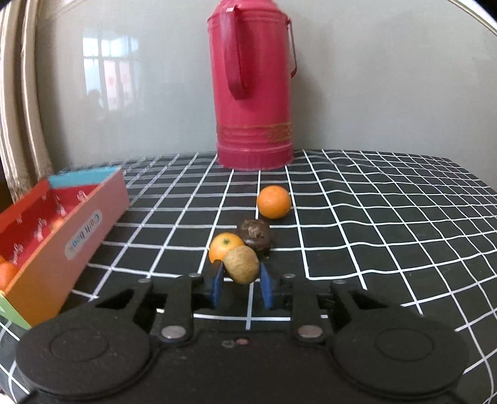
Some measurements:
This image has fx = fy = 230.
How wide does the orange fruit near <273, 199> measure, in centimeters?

I'd put it at 4 cm.

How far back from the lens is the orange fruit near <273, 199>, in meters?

Approximately 0.24 m.

